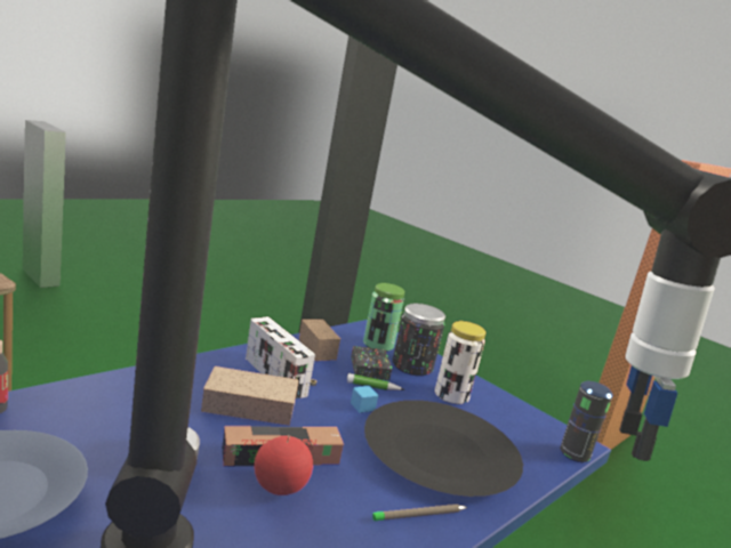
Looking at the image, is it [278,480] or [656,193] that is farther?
[278,480]

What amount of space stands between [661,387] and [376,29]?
0.439 metres

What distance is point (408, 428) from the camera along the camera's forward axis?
1021 millimetres

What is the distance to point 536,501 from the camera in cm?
90.1

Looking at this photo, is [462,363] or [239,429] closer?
[239,429]

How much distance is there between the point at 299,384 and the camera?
104.4 cm

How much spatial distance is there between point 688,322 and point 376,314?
2.485ft

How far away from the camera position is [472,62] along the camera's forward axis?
49.8 cm

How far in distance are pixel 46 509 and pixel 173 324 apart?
0.325 meters

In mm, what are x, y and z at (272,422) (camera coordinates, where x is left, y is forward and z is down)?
(151, 968, 241)

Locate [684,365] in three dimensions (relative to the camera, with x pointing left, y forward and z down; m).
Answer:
(-0.321, 0.601, 0.092)

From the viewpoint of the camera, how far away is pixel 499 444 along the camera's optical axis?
3.316ft

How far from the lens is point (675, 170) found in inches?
21.43

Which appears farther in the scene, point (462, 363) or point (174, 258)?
point (462, 363)

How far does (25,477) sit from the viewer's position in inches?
29.28

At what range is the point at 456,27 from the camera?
496 millimetres

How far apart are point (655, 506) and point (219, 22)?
100.78 inches

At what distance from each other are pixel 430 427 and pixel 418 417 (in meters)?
0.029

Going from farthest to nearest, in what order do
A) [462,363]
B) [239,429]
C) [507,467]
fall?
[462,363] → [507,467] → [239,429]

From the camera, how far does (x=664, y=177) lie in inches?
21.33

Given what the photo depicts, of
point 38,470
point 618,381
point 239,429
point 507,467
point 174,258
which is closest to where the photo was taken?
point 174,258

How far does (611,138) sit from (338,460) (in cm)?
59.7

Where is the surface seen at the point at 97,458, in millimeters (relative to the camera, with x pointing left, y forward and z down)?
(362, 809, 249)
